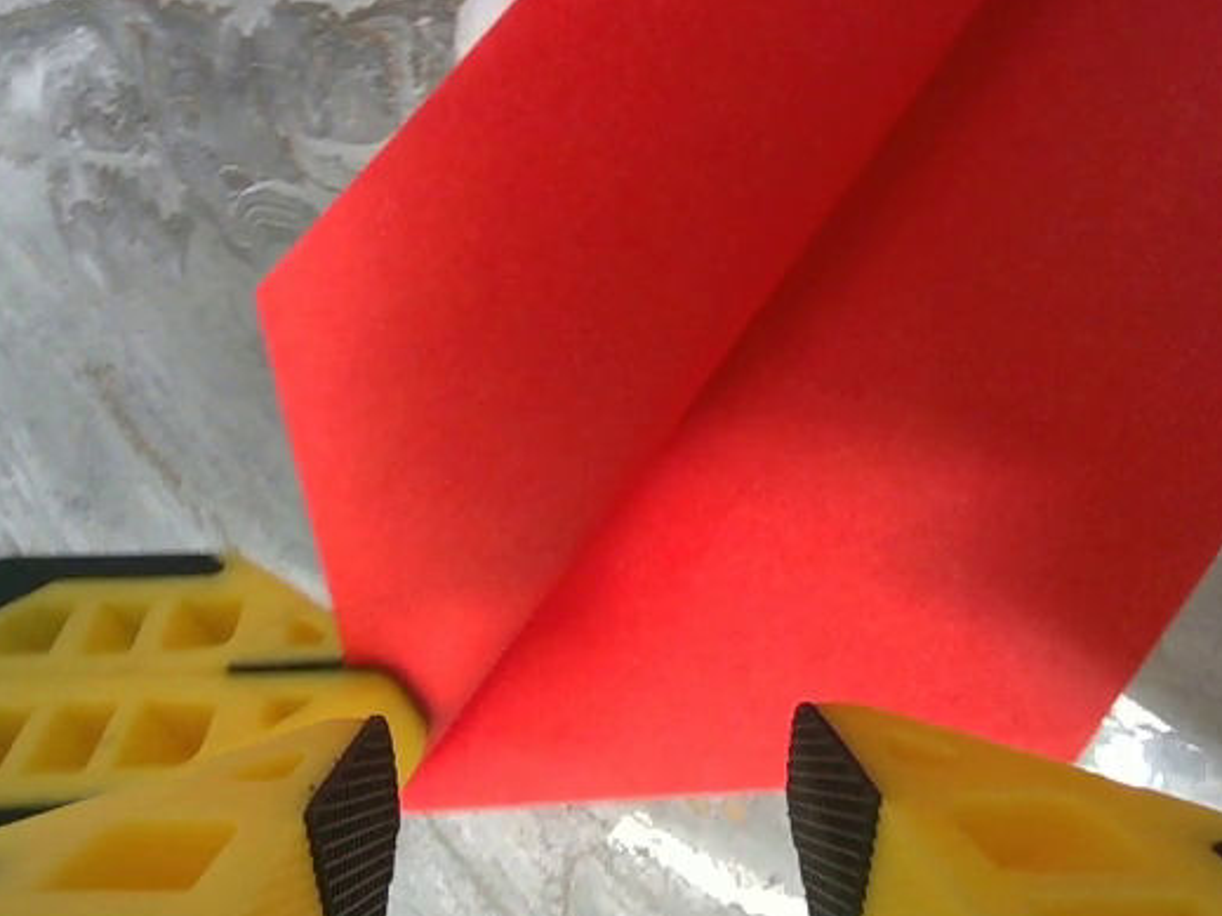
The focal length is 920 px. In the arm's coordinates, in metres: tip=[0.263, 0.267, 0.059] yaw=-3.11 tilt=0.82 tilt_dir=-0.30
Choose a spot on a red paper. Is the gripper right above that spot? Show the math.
Red paper: at (940, 500)
Going straight down, the gripper lands at: (799, 632)
Offset right in the picture ≈ 0.017 m
Offset up in the picture ≈ 0.020 m
Picture right, in the arm's axes = (cos(yaw), sin(yaw)) = (cos(-3.11), sin(-3.11)) = (-1.000, -0.032)
Picture up, in the arm's axes = (-sin(yaw), cos(yaw)) = (0.032, -1.000)
Move = offset right × picture right + offset up × picture up = 0.017 × (-1.000, -0.032) + 0.020 × (0.032, -1.000) = (-0.016, -0.021) m
New position = tip + move = (0.263, 0.267) + (-0.016, -0.021) = (0.247, 0.246) m
Distance to move = √((-0.016)² + (-0.021)²) = 0.026 m
Lined up (within 0.02 m)? 0.026 ≥ 0.02, so no
